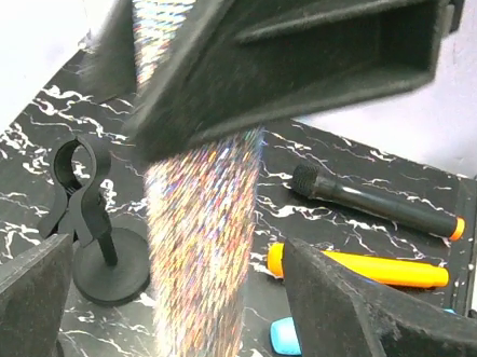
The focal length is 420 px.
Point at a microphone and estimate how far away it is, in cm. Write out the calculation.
Position in the image: (311, 181)
Edge pixels: (292, 175), (461, 235)
Apparent span = sqrt((461 - 292)^2 + (235 - 175)^2) = 179 px
Actual span ≈ 24.7 cm
Distance = focal length * actual span / apparent span = 420 * 24.7 / 179 = 58.0 cm
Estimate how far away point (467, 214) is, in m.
0.636
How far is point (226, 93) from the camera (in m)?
0.114
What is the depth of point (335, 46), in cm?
11.9
